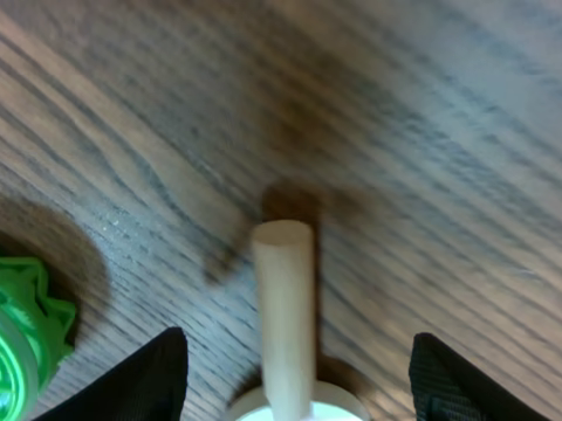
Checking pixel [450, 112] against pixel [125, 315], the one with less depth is pixel [450, 112].
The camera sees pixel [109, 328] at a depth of 0.12 m.
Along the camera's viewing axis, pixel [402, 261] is 0.10 m out.
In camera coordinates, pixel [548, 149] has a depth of 0.09 m.
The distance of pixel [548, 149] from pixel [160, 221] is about 0.10 m.
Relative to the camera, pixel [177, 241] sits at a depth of 0.11 m.
